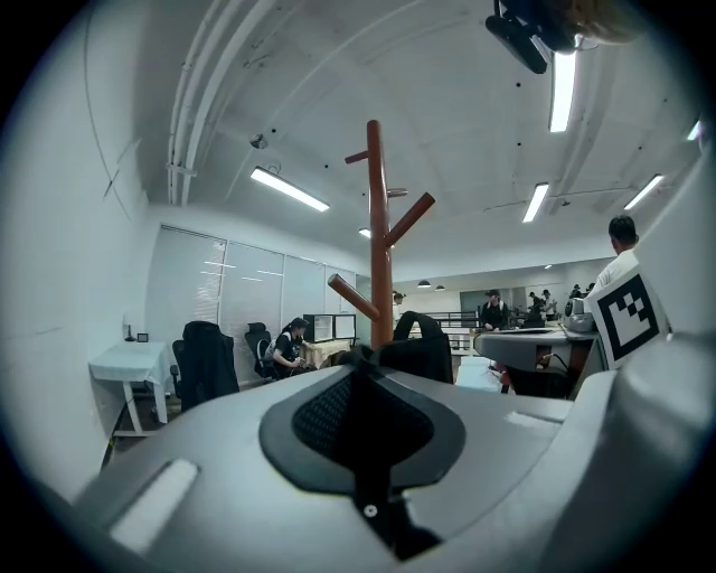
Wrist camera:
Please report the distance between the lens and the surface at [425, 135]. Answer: 1.89 m.
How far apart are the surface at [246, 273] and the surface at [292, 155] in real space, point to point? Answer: 2.05 m.
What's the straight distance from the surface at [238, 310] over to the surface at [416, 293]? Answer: 5.11 m.
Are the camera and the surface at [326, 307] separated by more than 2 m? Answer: Yes.
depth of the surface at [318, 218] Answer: 3.79 m.
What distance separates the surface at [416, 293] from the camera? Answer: 5.61 m.
